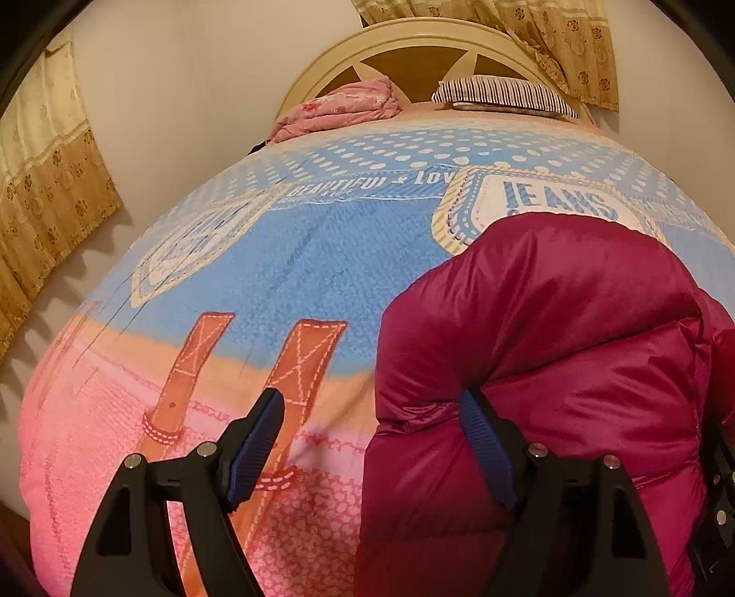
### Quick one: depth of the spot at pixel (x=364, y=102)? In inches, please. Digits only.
36

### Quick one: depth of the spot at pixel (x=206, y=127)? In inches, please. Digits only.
56

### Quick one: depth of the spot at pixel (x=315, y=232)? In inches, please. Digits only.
12

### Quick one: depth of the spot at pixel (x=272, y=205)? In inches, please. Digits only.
16

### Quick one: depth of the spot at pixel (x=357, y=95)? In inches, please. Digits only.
37

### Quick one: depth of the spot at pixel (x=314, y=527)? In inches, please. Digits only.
5

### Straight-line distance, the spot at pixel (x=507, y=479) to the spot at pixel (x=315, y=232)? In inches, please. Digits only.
12

